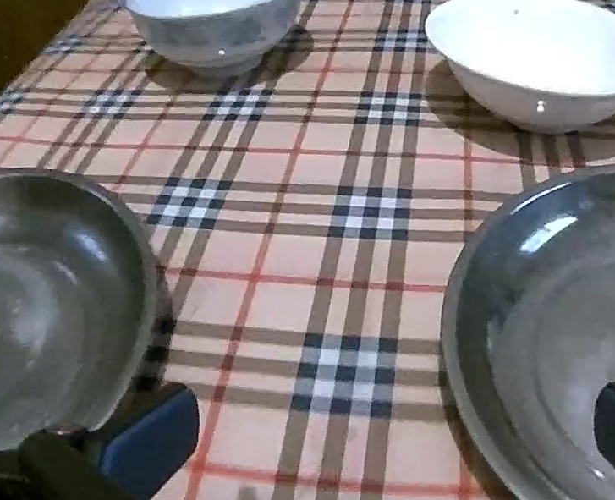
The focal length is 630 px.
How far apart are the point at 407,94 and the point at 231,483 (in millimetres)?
278

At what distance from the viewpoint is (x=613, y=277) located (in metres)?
0.266

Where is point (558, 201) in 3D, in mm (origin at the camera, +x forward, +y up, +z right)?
(278, 23, 117)

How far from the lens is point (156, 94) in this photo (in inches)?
17.15

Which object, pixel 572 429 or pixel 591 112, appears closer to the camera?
pixel 572 429

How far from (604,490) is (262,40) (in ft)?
1.106

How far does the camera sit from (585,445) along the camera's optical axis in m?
0.213

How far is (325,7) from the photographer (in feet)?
1.728

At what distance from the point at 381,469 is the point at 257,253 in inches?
5.13

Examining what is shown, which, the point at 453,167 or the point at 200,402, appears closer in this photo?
the point at 200,402

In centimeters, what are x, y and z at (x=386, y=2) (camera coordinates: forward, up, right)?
(52.2, 21.8, 6.5)

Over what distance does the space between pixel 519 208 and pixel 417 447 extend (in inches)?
4.64

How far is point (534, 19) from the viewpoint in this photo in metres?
0.399

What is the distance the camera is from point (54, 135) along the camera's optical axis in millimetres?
408

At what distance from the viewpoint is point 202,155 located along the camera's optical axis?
14.81 inches

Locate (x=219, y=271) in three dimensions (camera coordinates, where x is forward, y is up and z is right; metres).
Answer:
(0.306, -0.010, -0.043)

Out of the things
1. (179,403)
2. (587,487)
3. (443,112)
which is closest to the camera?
(179,403)

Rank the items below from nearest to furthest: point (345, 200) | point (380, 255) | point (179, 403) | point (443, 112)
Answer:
point (179, 403), point (380, 255), point (345, 200), point (443, 112)

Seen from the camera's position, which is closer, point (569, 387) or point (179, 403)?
point (179, 403)

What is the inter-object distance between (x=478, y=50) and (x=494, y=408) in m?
0.260

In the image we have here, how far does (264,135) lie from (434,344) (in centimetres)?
18.4

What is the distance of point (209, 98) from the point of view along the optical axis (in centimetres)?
42.4

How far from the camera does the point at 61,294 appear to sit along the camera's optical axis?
29.4 centimetres
